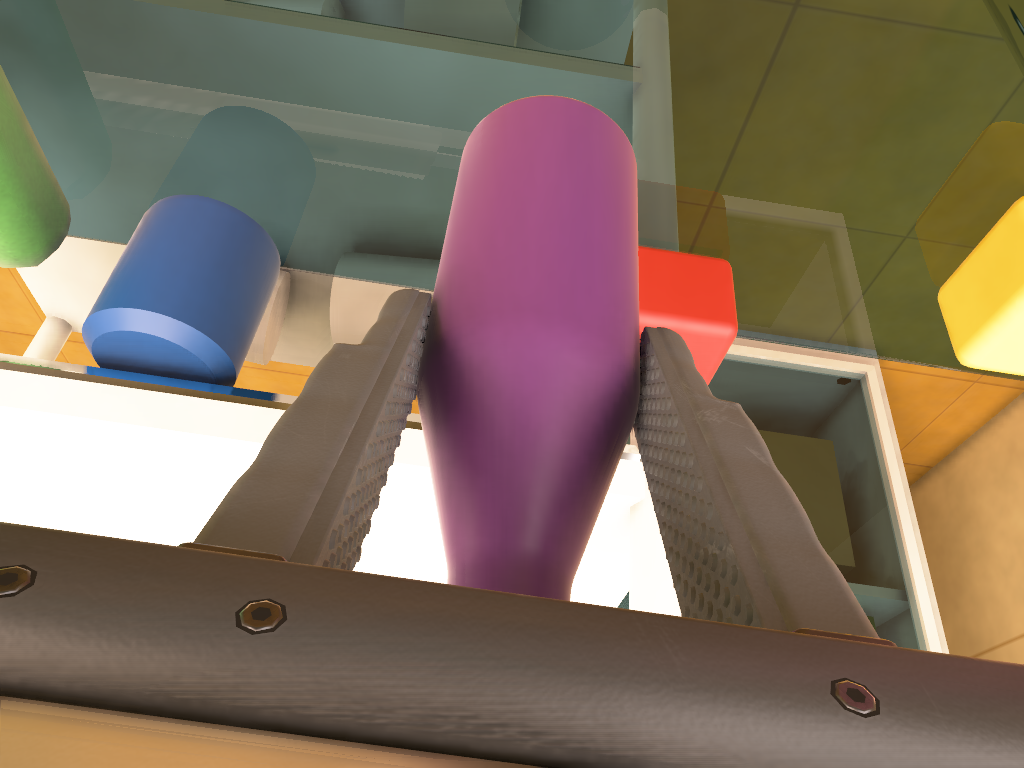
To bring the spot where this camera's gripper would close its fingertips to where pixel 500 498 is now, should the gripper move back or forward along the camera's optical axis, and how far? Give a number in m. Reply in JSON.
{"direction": "back", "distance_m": 0.048}

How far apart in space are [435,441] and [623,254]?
2.93 inches

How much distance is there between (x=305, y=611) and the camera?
72 mm

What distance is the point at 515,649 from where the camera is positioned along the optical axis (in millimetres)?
71

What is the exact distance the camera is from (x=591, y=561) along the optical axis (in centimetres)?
38.4

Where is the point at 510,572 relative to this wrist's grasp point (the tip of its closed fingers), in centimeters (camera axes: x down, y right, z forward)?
(5.0, -0.6, -5.4)

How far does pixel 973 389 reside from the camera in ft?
5.09

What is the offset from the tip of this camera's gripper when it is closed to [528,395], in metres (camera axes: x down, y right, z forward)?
(0.013, -0.002, -0.041)

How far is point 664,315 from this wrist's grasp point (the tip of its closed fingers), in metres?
0.14

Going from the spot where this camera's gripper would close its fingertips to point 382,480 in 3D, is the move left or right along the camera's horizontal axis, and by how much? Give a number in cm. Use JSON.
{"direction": "left", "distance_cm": 3.2}

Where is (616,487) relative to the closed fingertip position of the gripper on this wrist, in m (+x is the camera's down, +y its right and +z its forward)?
(0.056, 0.040, 0.115)

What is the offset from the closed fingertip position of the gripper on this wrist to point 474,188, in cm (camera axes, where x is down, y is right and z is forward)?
(-4.7, -1.6, 0.5)

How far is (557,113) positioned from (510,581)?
141 mm

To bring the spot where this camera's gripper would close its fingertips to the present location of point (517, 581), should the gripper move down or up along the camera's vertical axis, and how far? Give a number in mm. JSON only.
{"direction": "down", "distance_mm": 51}

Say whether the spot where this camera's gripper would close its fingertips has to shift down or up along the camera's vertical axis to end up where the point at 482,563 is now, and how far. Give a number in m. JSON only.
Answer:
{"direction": "down", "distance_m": 0.048}

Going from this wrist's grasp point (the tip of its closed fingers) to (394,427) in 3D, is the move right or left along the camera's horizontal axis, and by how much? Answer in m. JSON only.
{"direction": "left", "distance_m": 0.030}

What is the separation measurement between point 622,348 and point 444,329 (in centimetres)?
4.5

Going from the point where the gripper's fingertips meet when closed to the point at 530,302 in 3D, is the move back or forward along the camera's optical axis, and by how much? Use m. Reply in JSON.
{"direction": "back", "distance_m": 0.031}

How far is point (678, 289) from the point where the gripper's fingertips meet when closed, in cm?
15.5

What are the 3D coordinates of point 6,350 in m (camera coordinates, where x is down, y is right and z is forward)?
(-0.082, -1.240, 1.801)
